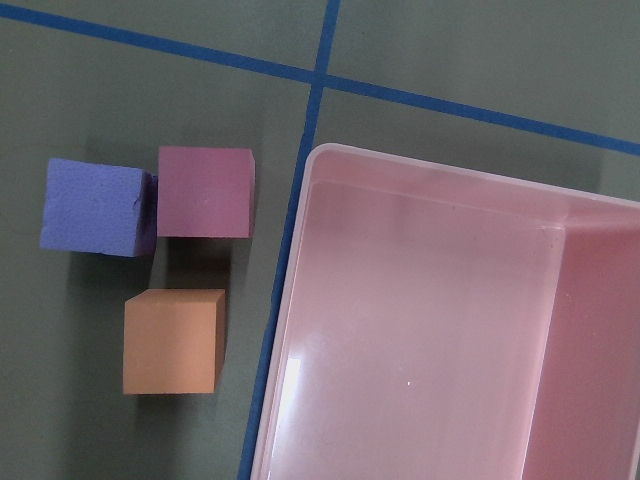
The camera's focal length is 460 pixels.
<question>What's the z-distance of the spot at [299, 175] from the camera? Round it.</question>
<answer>About 15 inches</answer>
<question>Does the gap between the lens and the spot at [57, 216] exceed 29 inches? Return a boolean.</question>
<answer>False</answer>
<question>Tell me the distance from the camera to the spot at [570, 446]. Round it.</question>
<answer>About 14 inches</answer>
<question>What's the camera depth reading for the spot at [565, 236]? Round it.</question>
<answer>About 15 inches</answer>
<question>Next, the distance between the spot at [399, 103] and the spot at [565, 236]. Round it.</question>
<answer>About 7 inches</answer>
